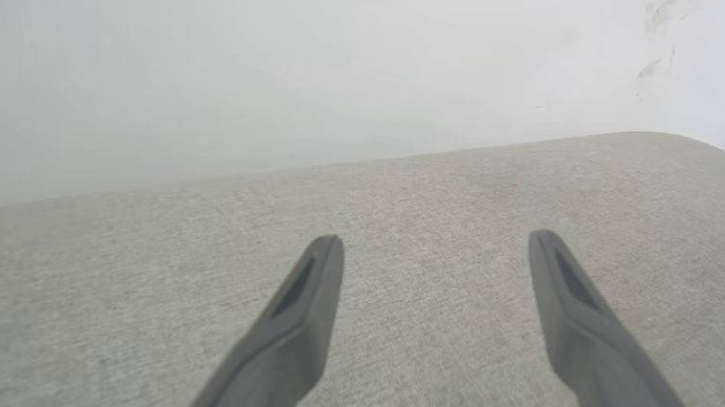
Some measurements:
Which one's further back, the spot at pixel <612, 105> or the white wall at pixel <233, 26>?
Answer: The spot at pixel <612, 105>.
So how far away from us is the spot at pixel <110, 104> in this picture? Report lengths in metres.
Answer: ~0.433 metres.
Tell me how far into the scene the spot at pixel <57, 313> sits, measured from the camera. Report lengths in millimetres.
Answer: ~210 millimetres.
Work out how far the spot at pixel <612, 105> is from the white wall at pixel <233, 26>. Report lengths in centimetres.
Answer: ~54.9 centimetres.
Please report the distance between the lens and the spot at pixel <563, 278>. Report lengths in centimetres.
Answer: ~8.5 centimetres.
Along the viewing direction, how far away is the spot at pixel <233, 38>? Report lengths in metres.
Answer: ~0.440 metres.
